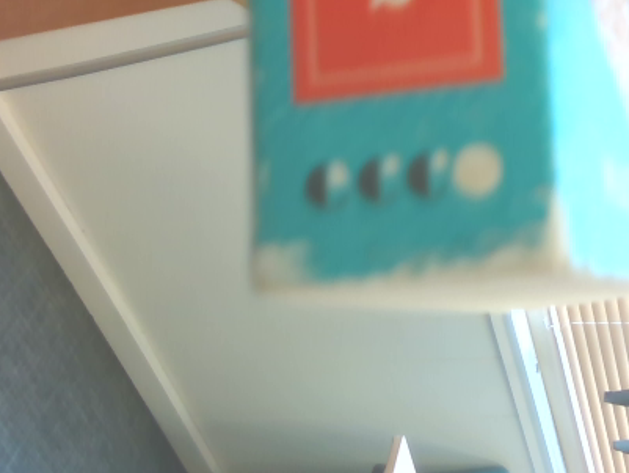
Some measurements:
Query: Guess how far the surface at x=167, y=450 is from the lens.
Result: around 1.92 meters
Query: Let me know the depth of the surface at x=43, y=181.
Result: around 1.59 meters
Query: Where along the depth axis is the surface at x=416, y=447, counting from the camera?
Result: around 1.77 meters
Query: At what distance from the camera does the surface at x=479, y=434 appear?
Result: around 1.71 meters
